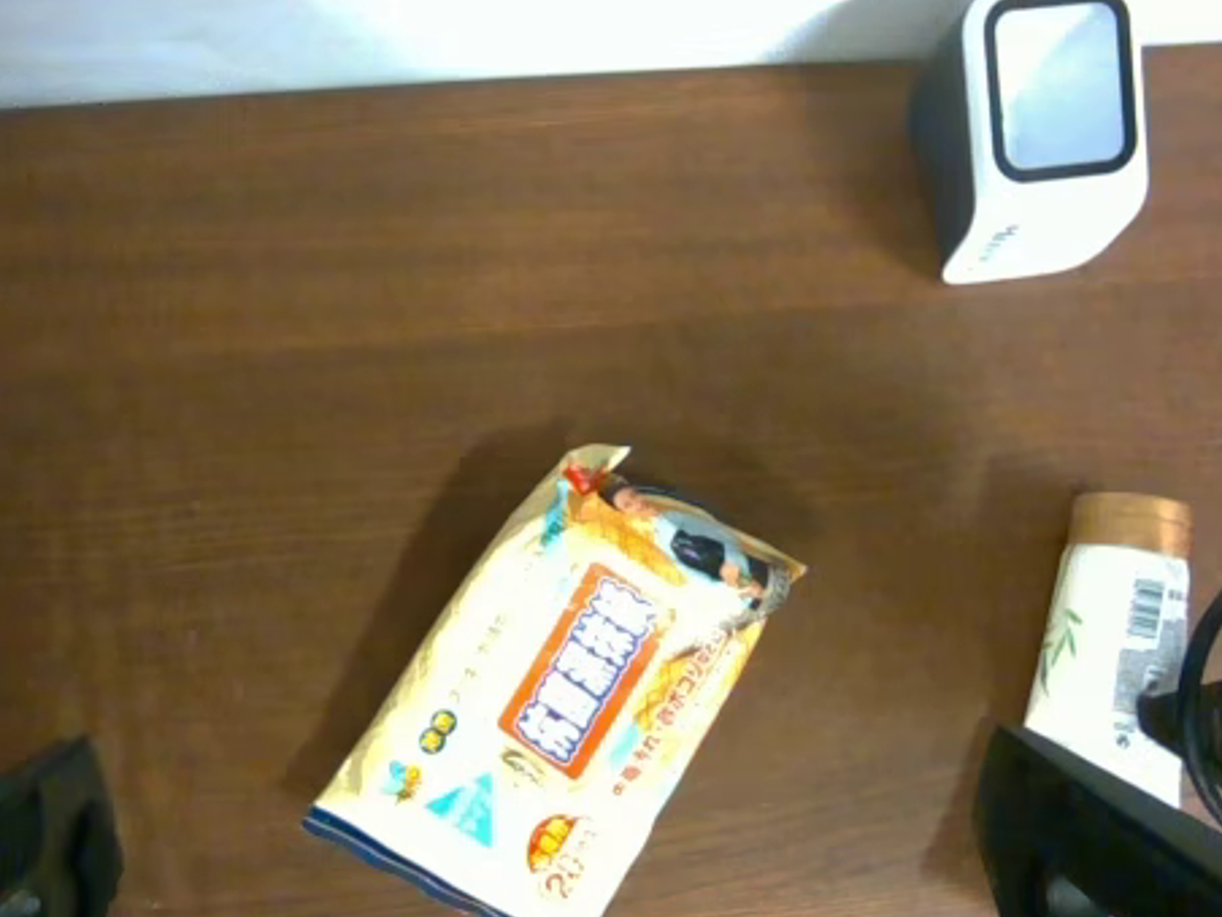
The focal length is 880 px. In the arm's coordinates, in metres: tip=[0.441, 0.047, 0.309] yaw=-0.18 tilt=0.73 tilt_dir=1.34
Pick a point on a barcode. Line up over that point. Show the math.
Barcode: pixel (1150, 591)
Where the gripper would land: (516, 730)
Gap right in the picture ≈ 0.286 m
Gap up in the picture ≈ 0.062 m
Picture right, in the arm's axes = (cos(yaw), sin(yaw)) = (cos(-0.18), sin(-0.18)) = (0.984, -0.179)
Picture up, in the arm's axes = (-sin(yaw), cos(yaw)) = (0.179, 0.984)
Move = gap right × picture right + gap up × picture up = 0.286 × (0.984, -0.179) + 0.062 × (0.179, 0.984) = (0.293, 0.010) m
Target = tip + move = (0.441, 0.047) + (0.293, 0.010) = (0.734, 0.057) m
Distance to move = √(0.293² + 0.010²) = 0.293 m
Lined up already (within 0.02 m)? 0.293 ≥ 0.02, so no
